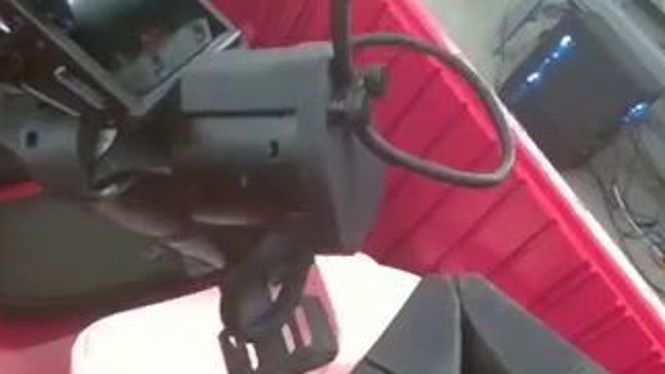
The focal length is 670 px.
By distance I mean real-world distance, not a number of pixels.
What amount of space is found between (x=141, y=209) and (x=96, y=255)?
180 millimetres

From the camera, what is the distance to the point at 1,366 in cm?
41.1

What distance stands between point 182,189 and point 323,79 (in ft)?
0.225

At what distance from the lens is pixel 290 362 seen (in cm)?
32.4

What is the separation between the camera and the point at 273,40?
588mm

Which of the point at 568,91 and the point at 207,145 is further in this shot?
the point at 568,91

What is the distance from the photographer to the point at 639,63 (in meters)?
2.649

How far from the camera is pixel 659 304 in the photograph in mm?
389

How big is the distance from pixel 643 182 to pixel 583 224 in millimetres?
2865

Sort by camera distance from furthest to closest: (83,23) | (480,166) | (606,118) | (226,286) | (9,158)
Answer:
(606,118)
(480,166)
(226,286)
(9,158)
(83,23)

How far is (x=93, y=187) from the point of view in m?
0.265

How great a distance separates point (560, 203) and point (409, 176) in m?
0.119

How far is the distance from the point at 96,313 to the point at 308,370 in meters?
0.192

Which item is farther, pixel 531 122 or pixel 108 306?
pixel 531 122

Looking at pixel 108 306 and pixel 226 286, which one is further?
pixel 108 306

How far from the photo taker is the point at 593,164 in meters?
2.869

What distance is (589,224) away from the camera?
40.7 centimetres

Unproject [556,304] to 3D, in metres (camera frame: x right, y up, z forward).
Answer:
(0.145, -0.076, 0.424)

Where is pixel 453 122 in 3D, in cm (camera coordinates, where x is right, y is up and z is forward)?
(8.3, 4.4, 45.4)

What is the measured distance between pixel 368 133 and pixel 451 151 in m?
0.215

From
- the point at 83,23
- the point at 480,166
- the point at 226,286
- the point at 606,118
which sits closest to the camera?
the point at 83,23

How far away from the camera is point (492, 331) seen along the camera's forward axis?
0.262 ft

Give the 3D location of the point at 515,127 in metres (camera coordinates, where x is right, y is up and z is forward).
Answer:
(0.121, 0.040, 0.439)
